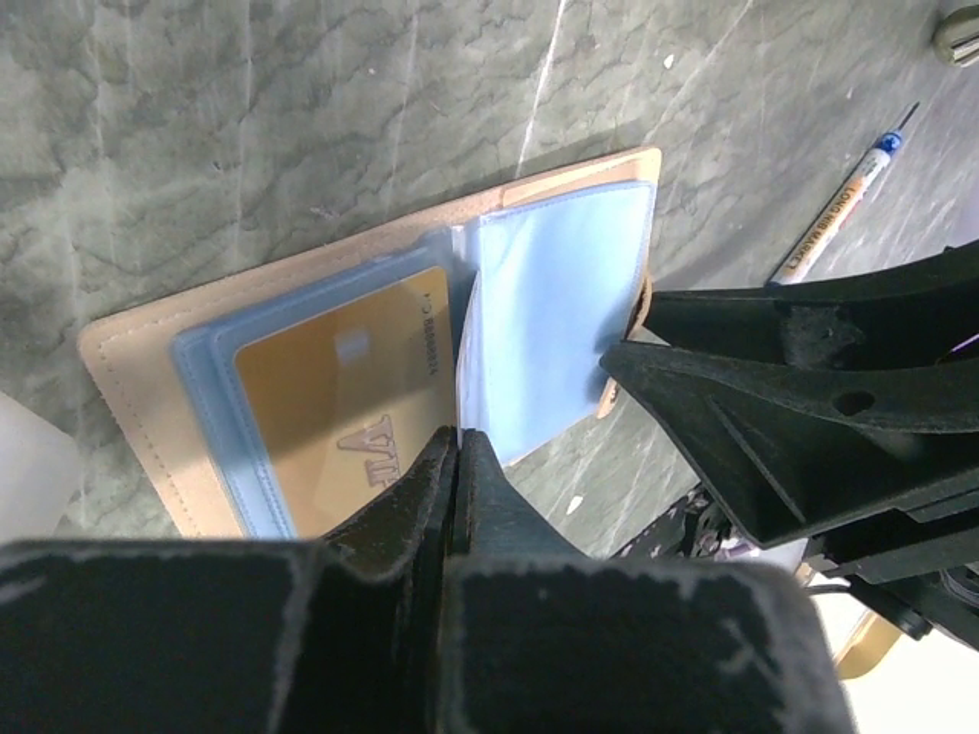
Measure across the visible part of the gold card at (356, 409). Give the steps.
Actual span ≈ 5.2 cm
Edges: (266, 446), (451, 370)
Apparent span = √((451 − 266)² + (446 − 370)²) = 200 px
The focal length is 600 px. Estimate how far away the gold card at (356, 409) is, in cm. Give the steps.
Depth = focal length × actual span / apparent span = 600 × 5.2 / 200 = 15.6 cm
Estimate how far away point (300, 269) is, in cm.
13.3
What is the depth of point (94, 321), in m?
0.112
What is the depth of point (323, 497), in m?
0.153
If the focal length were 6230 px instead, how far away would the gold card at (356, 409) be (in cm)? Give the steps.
Depth = focal length × actual span / apparent span = 6230 × 5.2 / 200 = 162.0 cm
